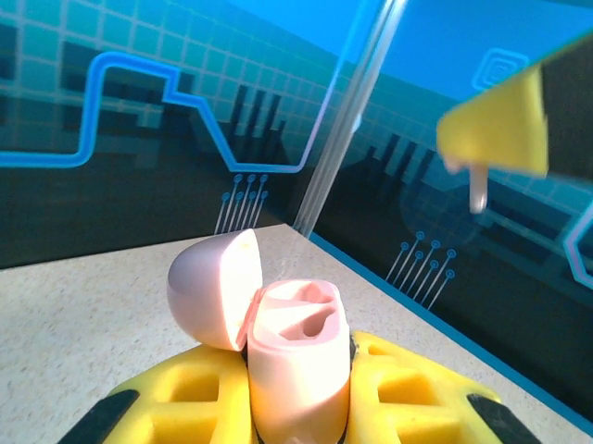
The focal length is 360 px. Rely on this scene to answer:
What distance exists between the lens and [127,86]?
0.467 metres

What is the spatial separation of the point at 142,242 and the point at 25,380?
288 millimetres

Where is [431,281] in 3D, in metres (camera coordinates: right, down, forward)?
(0.290, 0.129, 0.773)

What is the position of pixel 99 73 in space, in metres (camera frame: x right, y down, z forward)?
(-0.240, -0.181, 0.436)

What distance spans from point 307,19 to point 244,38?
144mm

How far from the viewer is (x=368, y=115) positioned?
2.704 ft

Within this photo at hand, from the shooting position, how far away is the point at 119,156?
50.6cm

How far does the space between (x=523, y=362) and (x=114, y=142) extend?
2.615 ft

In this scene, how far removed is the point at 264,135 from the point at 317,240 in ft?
1.101

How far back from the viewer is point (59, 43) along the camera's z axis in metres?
0.392

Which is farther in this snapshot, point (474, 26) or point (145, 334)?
point (474, 26)

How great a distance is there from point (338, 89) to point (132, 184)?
48.7 cm

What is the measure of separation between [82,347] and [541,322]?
2.409 ft

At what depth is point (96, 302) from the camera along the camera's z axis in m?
0.464

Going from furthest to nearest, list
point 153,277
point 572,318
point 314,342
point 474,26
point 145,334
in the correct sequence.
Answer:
point 474,26, point 572,318, point 153,277, point 145,334, point 314,342

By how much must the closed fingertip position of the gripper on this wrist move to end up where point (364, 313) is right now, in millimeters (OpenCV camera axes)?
(125, 136, 575)

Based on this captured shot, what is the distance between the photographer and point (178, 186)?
0.608 m

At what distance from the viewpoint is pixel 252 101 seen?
0.635 metres

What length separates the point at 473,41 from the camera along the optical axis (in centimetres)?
67.9

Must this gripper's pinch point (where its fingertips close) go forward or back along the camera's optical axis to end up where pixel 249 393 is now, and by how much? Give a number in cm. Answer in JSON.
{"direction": "back", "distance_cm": 2.0}

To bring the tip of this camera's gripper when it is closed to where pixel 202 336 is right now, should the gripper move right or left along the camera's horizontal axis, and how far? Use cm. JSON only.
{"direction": "left", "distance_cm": 2.0}

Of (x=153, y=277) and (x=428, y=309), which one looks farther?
(x=428, y=309)

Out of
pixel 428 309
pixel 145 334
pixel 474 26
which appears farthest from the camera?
pixel 428 309

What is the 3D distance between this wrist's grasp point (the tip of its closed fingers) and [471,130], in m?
0.101

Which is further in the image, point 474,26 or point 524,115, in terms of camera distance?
point 474,26

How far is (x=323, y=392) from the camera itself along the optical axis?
65mm

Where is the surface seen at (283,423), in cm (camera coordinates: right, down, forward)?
(-0.2, 3.7, 6.5)
